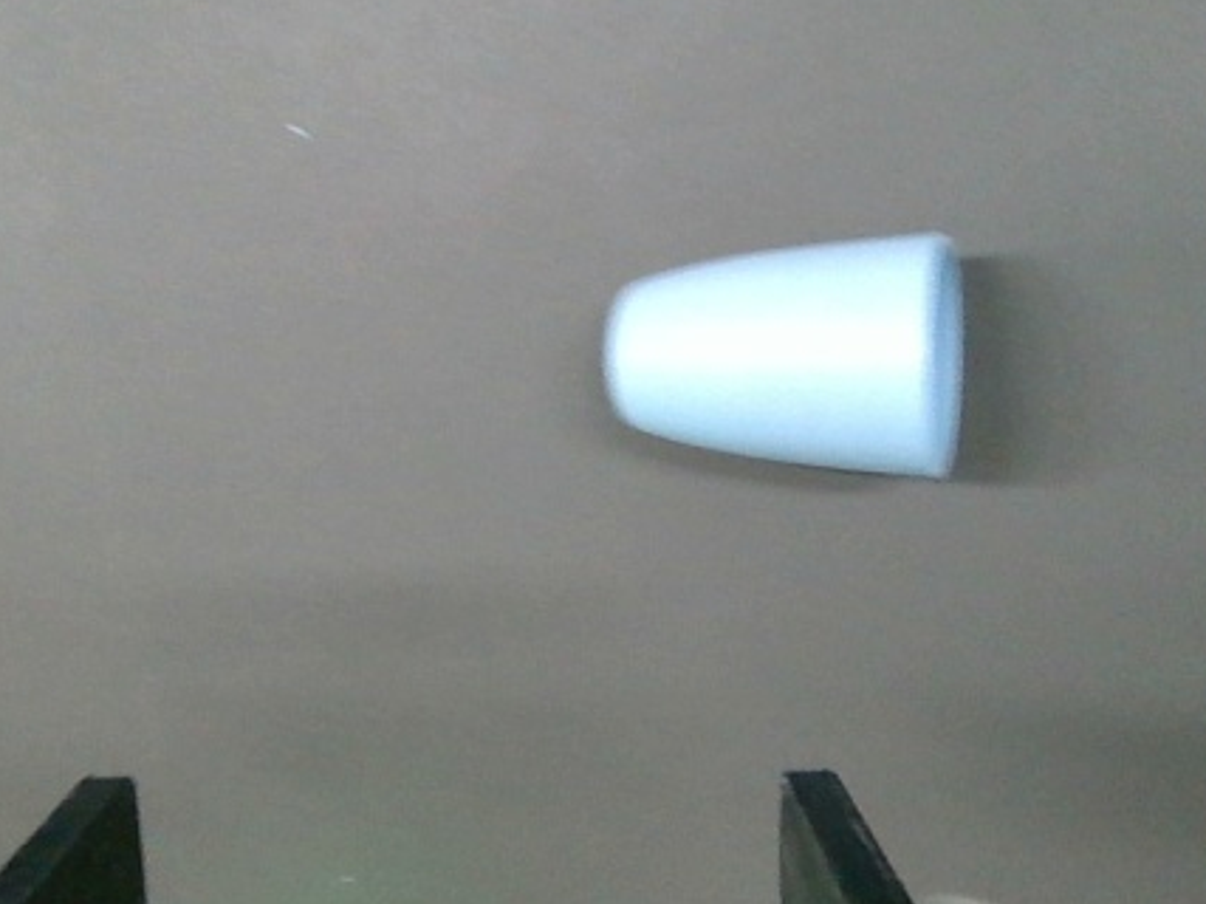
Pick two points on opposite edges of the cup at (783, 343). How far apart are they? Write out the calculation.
True span ≈ 6.7 cm
Edges: (783, 250), (783, 459)
Apparent span = 459 − 250 = 209 px
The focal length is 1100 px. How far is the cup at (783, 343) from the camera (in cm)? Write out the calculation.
Distance = focal length × true span / apparent span = 1100 × 6.7 / 209 = 35.3 cm
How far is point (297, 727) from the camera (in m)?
0.521
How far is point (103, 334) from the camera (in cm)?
52.0
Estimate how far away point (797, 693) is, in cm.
42.7
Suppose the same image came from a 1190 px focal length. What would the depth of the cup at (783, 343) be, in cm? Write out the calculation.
Distance = focal length × true span / apparent span = 1190 × 6.7 / 209 = 38.1 cm
